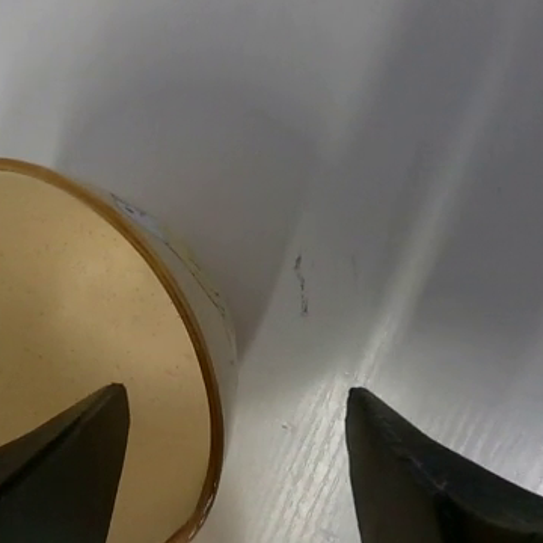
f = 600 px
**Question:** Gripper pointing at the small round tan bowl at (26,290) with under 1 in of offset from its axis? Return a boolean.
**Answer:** False

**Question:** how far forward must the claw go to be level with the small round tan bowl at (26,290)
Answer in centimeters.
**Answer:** ~4.5 cm

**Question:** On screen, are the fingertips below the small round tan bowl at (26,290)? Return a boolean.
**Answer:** True

